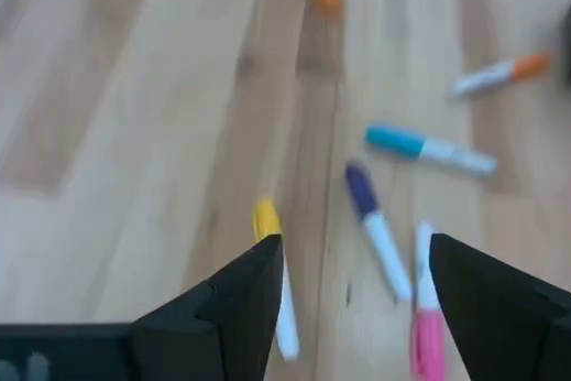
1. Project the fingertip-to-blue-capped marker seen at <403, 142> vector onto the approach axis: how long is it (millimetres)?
132mm
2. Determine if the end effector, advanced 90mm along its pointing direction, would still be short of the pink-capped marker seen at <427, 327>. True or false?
False
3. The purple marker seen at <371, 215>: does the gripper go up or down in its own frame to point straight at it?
Down
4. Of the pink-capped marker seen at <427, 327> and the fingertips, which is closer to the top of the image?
The fingertips
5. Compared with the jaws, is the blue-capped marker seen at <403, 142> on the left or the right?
Right
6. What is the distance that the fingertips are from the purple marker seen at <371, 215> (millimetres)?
108mm
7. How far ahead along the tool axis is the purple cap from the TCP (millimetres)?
120mm
